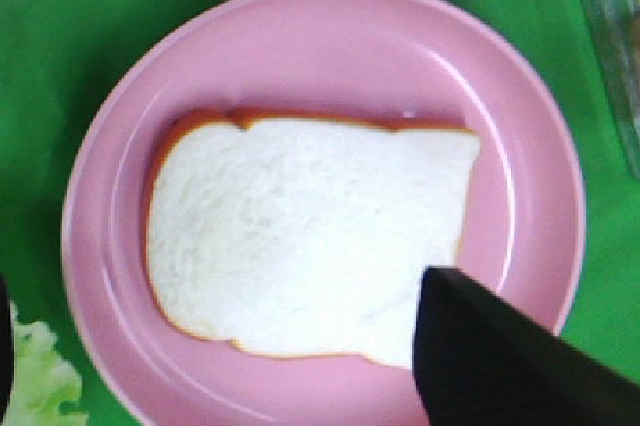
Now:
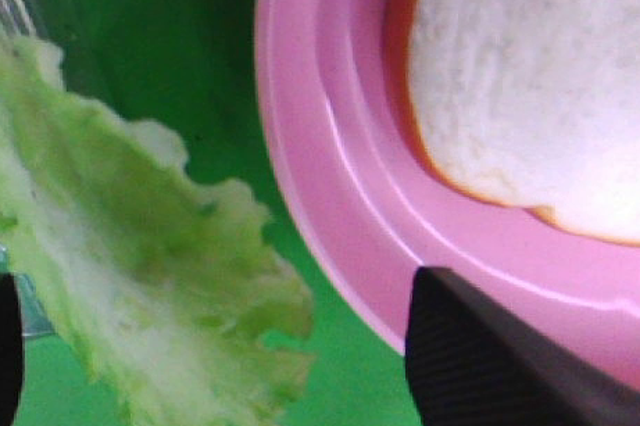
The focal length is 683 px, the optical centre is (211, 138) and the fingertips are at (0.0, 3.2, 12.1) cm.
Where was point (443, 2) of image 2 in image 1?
[161, 231]
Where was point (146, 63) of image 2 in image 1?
[2, 272]
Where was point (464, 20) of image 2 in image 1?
[173, 239]
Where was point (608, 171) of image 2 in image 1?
[259, 316]
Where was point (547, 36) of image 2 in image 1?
[213, 246]
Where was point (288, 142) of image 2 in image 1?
[81, 309]
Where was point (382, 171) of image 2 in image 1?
[144, 327]
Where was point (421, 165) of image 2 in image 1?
[163, 320]
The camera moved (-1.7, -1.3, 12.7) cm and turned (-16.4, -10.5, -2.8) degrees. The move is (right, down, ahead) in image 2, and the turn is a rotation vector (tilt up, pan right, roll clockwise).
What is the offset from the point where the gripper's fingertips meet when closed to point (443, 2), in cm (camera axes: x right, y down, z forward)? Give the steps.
Same point in image 1: (161, 231)
Lens distortion: small
Without the rotation = (161, 231) rotated by (16.4, 10.5, 2.8) degrees = (288, 34)
Parallax in x = 288 - 443 = -155 px
Pixels from centre = 288 - 211 = 77 px
Depth = (focal length * move right - pixels from centre * move ahead) / parallax = (683 * (-1.7) - 77 * 12.7) / (-155) = (-1161.1 - 977.9) / (-155) = -2139 / (-155) = 13.8 cm
Right of the camera = (x - centre x) * depth / focal length = (443 - 211) * 13.8 / 683 = 4.7 cm
Down from the camera = (y - centre y) * depth / focal length = (2 - 138) * 13.8 / 683 = -2.7 cm
From the fingertips = (right, down, depth) - fingertips = (4.7, -2.7, 13.8) - (0.0, 3.2, 12.1) = (4.7, -5.9, 1.7) cm
Would the fingertips close on that exact spot? no
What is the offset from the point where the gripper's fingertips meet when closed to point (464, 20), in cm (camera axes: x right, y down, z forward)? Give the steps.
Same point in image 1: (173, 239)
Lens distortion: small
Without the rotation = (173, 239) rotated by (16.4, 10.5, 2.8) degrees = (299, 43)
Parallax in x = 299 - 464 = -165 px
Pixels from centre = 299 - 211 = 88 px
Depth = (focal length * move right - pixels from centre * move ahead) / parallax = (683 * (-1.7) - 88 * 12.7) / (-165) = (-1161.1 - 1117.6) / (-165) = -2278.7 / (-165) = 13.8 cm
Right of the camera = (x - centre x) * depth / focal length = (464 - 211) * 13.8 / 683 = 5.1 cm
Down from the camera = (y - centre y) * depth / focal length = (20 - 138) * 13.8 / 683 = -2.4 cm
From the fingertips = (right, down, depth) - fingertips = (5.1, -2.4, 13.8) - (0.0, 3.2, 12.1) = (5.1, -5.6, 1.7) cm
Would the fingertips close on that exact spot? no
